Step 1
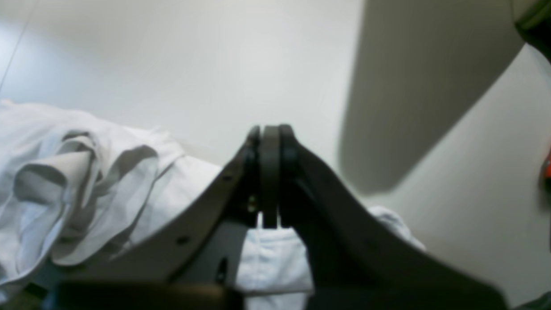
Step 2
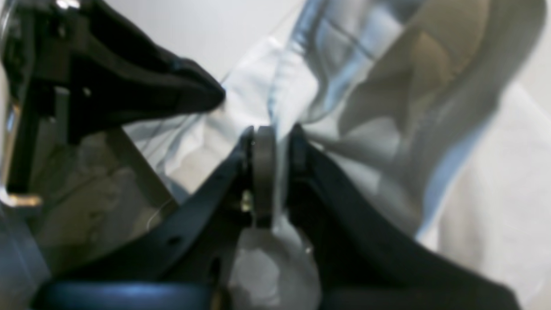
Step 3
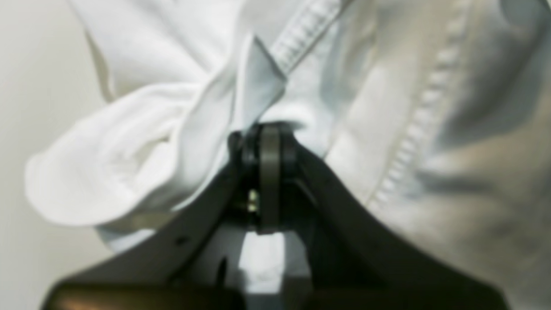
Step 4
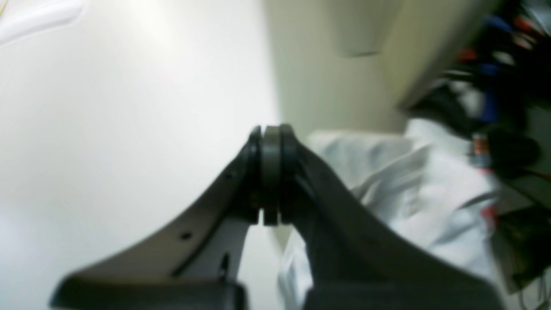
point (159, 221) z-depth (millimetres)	279
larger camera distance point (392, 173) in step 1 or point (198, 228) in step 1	point (392, 173) in step 1
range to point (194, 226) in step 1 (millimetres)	63
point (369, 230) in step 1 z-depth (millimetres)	62
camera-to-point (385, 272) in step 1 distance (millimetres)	51
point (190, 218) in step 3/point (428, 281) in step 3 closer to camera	point (428, 281) in step 3
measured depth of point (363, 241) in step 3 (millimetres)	77
